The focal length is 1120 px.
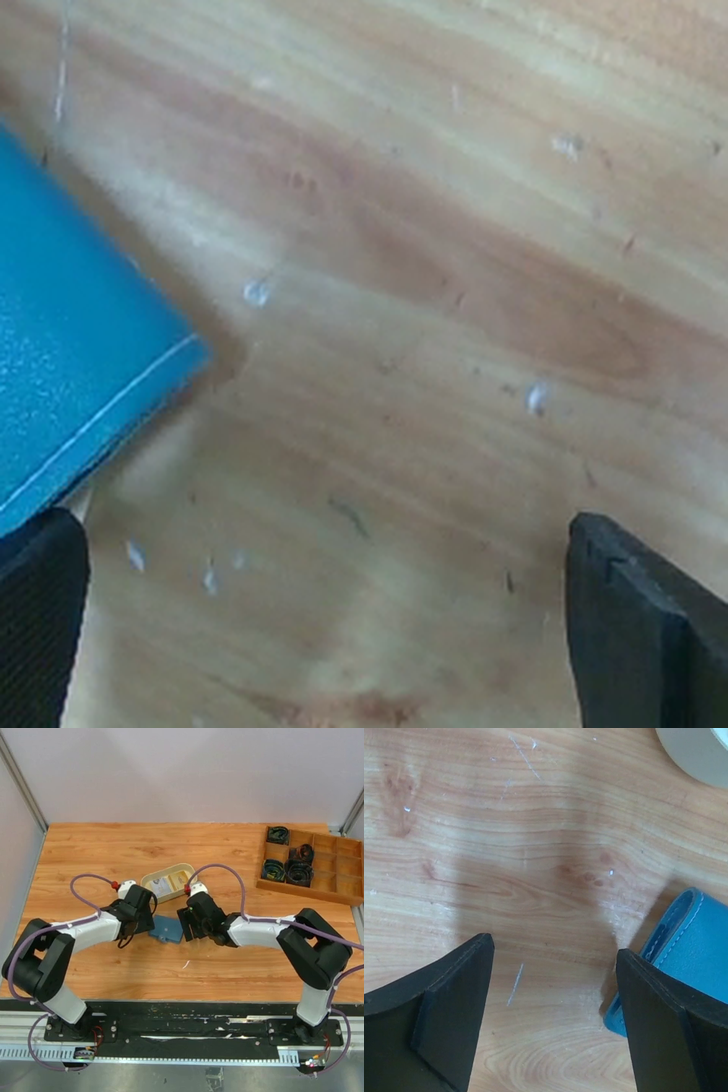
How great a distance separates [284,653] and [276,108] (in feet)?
0.244

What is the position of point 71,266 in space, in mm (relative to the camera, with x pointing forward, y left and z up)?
(141, 37, 12)

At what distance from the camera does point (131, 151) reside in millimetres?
151

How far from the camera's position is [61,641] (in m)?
0.136

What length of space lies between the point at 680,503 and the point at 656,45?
0.060 metres

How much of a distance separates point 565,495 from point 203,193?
0.208 ft

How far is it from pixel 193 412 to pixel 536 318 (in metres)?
0.048

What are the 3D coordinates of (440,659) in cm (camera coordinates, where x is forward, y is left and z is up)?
(15.4, -1.1, -4.1)

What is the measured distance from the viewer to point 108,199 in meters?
0.151

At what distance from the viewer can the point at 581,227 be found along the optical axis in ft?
0.486

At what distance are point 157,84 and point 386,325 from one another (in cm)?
4.4

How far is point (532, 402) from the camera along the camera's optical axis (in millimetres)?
150

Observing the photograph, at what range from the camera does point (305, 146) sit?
149mm

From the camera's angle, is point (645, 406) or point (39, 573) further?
point (645, 406)

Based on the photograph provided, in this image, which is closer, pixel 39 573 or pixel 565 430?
pixel 39 573

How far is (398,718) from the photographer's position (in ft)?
0.508

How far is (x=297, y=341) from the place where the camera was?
151 mm

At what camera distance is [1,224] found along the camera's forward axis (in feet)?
0.460

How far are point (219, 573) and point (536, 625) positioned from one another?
0.146 feet

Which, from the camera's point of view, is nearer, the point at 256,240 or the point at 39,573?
the point at 39,573

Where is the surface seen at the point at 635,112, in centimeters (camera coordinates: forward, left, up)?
(14.7, -3.5, 3.3)
